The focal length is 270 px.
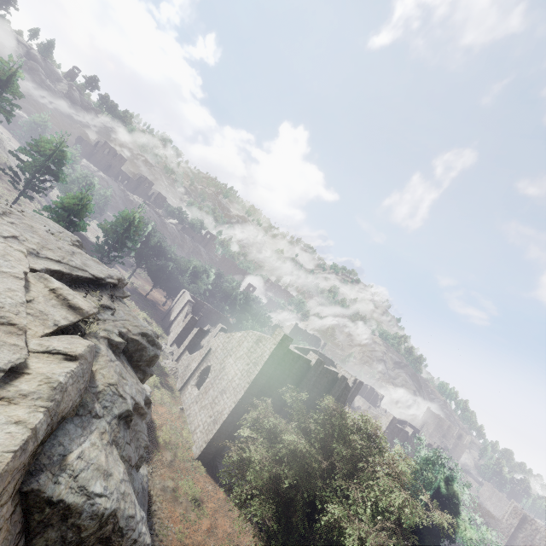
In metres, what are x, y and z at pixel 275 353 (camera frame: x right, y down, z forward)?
(0.19, 7.02, 23.78)

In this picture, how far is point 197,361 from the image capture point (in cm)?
3145

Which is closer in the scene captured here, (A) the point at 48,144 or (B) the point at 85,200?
(B) the point at 85,200

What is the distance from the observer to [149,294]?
59.7m

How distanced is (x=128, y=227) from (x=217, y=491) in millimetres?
31237

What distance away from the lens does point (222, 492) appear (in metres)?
21.4

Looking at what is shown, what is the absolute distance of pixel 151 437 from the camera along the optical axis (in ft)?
68.9

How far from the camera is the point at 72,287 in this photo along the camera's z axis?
9.84m

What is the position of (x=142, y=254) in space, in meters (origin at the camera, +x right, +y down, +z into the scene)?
(-25.57, -3.58, 53.31)

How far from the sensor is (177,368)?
34000 millimetres

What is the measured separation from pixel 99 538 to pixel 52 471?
1425 millimetres

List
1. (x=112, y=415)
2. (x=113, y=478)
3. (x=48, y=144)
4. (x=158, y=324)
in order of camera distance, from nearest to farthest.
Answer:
1. (x=113, y=478)
2. (x=112, y=415)
3. (x=48, y=144)
4. (x=158, y=324)

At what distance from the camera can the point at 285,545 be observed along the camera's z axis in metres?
12.8

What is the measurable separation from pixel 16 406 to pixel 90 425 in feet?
5.95

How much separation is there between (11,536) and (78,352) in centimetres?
289

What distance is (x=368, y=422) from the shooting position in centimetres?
1930

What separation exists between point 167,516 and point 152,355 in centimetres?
1230

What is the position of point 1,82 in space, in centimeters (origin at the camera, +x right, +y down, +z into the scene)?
(-3484, -2445, 3500)

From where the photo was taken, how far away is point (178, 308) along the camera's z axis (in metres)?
45.1

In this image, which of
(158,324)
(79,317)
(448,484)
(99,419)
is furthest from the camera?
(158,324)

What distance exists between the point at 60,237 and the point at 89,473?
1353cm

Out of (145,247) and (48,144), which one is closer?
(48,144)

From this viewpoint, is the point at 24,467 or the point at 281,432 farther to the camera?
the point at 281,432
